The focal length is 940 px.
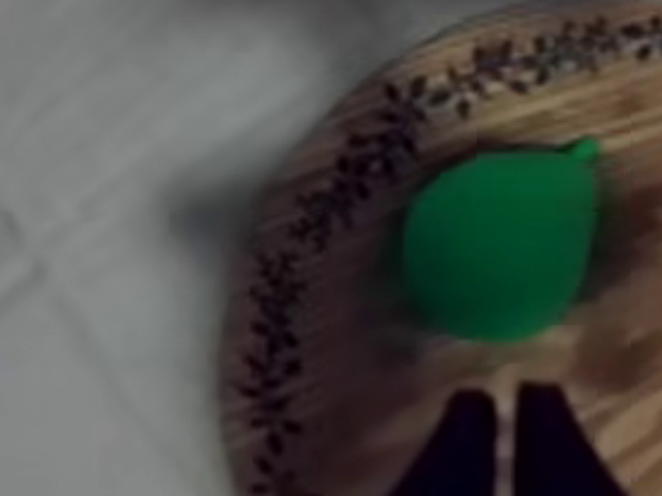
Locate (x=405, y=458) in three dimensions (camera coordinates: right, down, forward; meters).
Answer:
(0.028, 0.082, 0.359)

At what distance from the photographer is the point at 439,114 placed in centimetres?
35.2

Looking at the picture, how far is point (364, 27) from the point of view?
36.4 cm

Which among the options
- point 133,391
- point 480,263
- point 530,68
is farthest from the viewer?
point 133,391

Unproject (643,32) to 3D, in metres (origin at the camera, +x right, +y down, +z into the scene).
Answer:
(0.119, -0.084, 0.340)

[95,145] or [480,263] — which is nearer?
[480,263]

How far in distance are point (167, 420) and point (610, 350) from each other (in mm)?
179

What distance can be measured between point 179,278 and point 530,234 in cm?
14.6

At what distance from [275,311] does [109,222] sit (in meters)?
0.080

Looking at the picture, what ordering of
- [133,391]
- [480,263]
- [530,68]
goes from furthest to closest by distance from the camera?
[133,391] → [530,68] → [480,263]

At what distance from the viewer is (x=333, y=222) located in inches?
14.06

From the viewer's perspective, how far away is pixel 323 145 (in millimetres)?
357

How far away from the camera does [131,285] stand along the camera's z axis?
1.234 feet

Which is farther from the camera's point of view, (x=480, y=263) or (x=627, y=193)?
(x=627, y=193)

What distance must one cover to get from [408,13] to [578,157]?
0.089 m

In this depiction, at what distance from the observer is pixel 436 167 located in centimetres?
35.2

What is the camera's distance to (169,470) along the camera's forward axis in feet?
1.227

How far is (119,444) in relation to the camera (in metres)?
0.377

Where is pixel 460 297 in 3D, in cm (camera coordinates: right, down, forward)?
(4.3, 1.6, 30.9)

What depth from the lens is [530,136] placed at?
350 mm

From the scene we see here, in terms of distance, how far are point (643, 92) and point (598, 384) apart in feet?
0.377

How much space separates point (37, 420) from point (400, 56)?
0.213m
